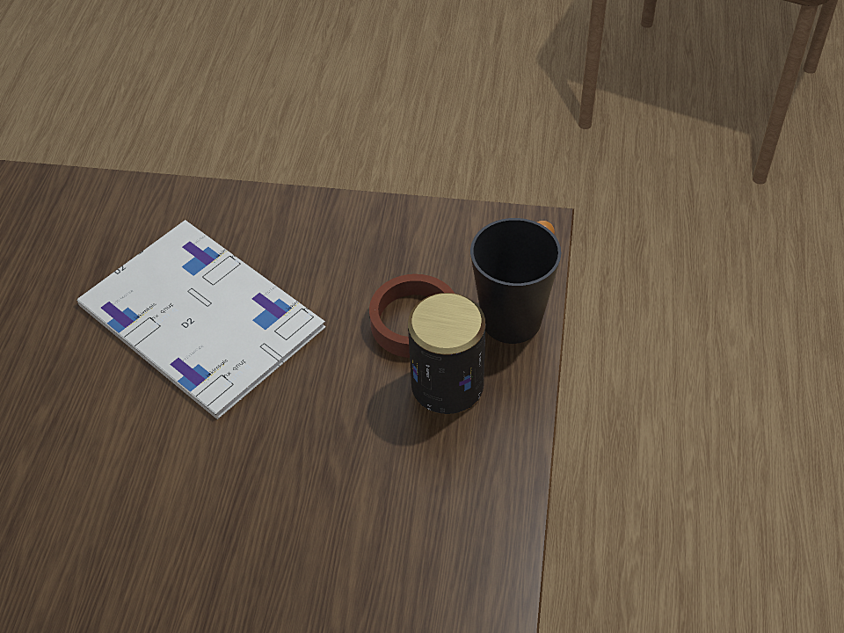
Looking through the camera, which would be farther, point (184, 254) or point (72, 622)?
point (184, 254)

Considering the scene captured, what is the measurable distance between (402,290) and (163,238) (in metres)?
0.284

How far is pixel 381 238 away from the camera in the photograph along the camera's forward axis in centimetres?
129.1

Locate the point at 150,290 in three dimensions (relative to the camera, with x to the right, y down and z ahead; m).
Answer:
(-0.297, -0.028, 1.239)

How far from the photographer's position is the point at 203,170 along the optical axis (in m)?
2.362

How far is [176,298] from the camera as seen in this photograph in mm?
1231

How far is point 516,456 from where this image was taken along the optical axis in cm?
110.8

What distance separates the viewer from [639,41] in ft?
8.485

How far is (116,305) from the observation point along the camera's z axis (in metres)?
1.227

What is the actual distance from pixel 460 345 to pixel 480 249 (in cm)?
13.9

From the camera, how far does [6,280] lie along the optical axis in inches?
49.89

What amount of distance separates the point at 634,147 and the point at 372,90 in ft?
1.929

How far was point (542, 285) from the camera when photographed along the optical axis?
1.112m

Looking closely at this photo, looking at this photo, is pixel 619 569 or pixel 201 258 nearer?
pixel 201 258

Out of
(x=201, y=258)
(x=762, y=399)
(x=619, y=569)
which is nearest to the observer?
(x=201, y=258)

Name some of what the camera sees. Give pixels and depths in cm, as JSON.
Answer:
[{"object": "book", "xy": [201, 317], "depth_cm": 121.3}]

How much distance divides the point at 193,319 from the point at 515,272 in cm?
34.7

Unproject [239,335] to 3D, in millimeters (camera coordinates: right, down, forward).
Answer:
(-193, 20, 1197)
